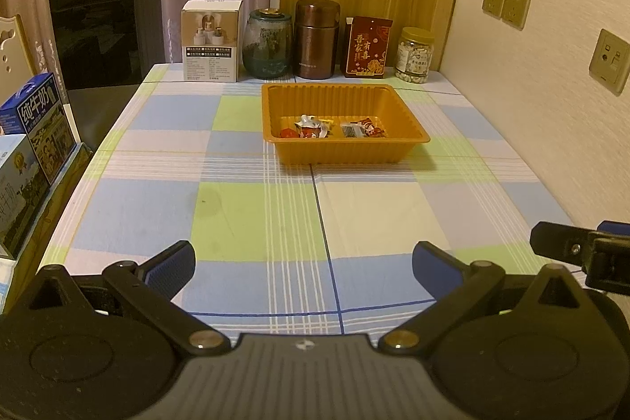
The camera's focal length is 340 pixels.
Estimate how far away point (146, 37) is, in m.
0.91
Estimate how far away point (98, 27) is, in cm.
80.4
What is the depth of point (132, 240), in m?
0.39
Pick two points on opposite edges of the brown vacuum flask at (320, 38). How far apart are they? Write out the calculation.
Actual size: about 10.3 cm
Opposite edges: (295, 37), (337, 40)
Size in pixels = sqrt((337 - 295)^2 + (40 - 37)^2) = 42 px
